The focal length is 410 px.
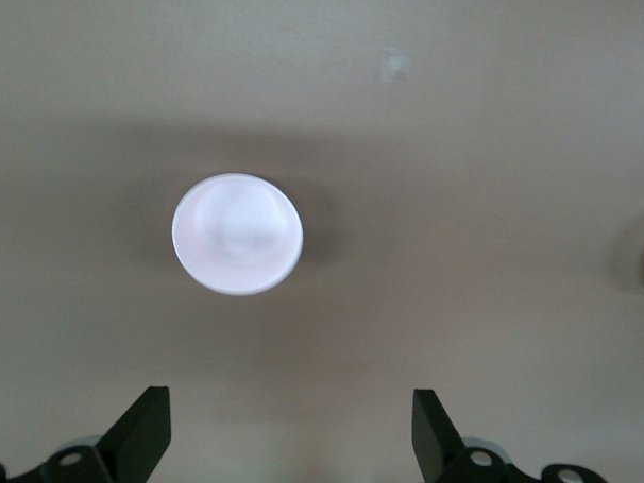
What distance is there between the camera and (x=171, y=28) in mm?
356

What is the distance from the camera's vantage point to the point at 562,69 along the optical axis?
0.410 meters

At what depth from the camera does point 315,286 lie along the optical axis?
1.541 feet

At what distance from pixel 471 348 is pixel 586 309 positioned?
6.16 inches

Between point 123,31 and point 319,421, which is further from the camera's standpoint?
point 319,421

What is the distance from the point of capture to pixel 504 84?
40.8cm

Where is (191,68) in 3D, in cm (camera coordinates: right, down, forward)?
(-11.8, -15.7, 37.0)

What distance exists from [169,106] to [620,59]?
44.6 cm

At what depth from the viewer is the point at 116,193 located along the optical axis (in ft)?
1.324

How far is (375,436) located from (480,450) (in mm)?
513

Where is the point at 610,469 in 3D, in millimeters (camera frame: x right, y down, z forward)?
(462, 366, 659)

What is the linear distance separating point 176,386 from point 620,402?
2.053 feet

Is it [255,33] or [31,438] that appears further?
[31,438]

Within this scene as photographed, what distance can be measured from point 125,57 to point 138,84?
0.077ft

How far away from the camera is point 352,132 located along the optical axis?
409 millimetres

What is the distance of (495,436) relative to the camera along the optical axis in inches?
23.52

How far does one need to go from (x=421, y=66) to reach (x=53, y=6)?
0.325 m

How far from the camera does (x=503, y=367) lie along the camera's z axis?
550 mm

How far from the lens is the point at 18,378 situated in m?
0.468

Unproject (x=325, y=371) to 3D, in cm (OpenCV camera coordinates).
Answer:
(0.5, 16.3, 51.6)

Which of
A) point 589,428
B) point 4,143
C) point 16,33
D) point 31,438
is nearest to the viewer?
point 16,33

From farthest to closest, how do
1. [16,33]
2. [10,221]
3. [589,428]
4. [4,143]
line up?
[589,428], [10,221], [4,143], [16,33]
